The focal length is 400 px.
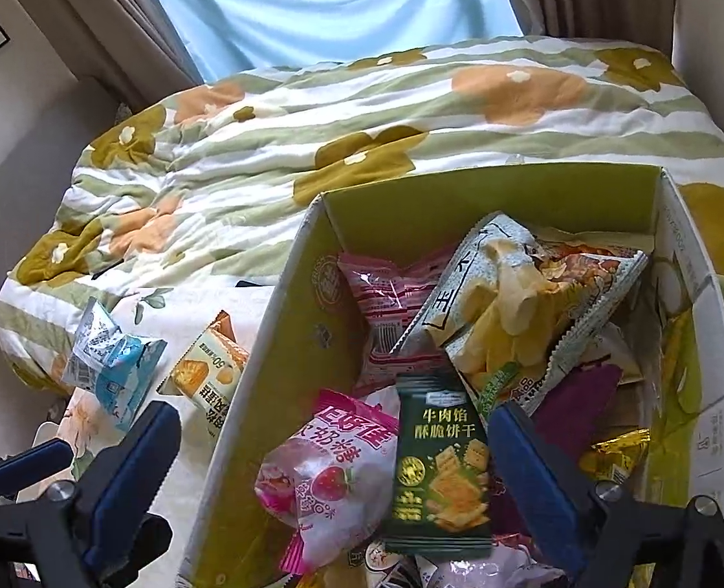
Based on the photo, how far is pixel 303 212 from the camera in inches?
29.78

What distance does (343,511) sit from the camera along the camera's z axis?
173mm

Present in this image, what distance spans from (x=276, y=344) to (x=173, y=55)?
151.9 cm

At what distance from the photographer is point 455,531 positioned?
15.6 cm

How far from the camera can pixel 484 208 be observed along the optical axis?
10.33 inches

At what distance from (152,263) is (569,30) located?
54.38 inches

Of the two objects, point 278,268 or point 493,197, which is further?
point 278,268

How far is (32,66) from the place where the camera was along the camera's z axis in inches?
38.90

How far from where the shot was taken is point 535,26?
943mm

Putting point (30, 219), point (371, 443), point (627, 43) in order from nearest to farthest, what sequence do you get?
point (371, 443)
point (627, 43)
point (30, 219)

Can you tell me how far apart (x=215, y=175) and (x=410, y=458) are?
96.8 centimetres

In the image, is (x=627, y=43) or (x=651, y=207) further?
(x=627, y=43)

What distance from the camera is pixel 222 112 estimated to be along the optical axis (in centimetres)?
107.0

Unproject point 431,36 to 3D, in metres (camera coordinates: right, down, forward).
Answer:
(0.262, -0.912, 1.185)

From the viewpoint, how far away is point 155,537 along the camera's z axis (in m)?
0.109

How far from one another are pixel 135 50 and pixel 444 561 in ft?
5.526

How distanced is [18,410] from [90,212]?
2.508 feet

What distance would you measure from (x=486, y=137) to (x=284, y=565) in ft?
2.511

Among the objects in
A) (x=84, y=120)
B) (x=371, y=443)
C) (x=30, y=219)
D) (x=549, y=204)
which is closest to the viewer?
(x=371, y=443)

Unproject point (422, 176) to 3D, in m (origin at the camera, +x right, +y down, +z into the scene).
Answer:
(0.042, -0.079, 0.261)

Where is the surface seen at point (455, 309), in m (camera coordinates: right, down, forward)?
(0.047, 0.008, 0.196)

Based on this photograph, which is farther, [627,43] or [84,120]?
[84,120]

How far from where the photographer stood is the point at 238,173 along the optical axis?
0.938 m
